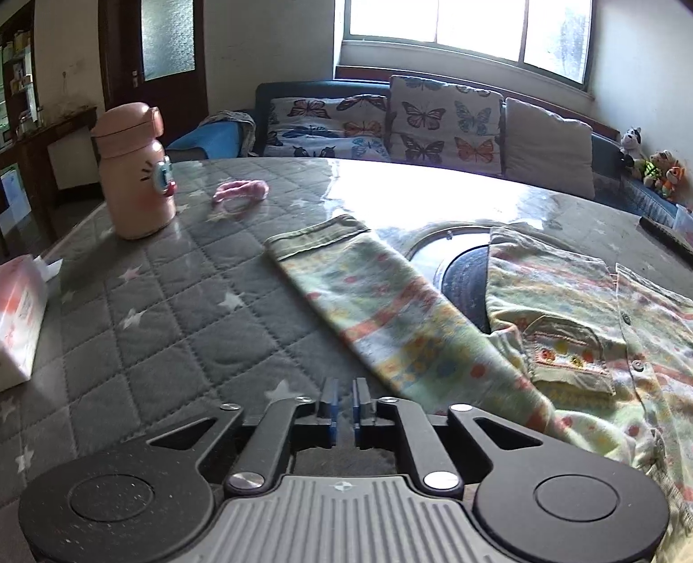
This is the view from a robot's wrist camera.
How big is the depth gap between point <423, 44> and the pink bottle @ <133, 171>?
67.8 inches farther.
does point <208, 180> sit closer to the lens than point <423, 298> does
Return a boolean.
false
Looking at this photo, what's the depth of point <275, 447>?
Around 2.8 inches.
Point <90, 112> is less than 30 inches from camera, true? Return a boolean.
false
Order point <191, 62> and point <576, 246> by distance to the camera: which is closest?
That's point <576, 246>.
what's the real distance point <208, 180> to the pink bottle @ <133, 171>
The distance is about 7.1 inches.
how far is point <423, 298> from point <275, 447> in real life
Roughly 7.3 inches.
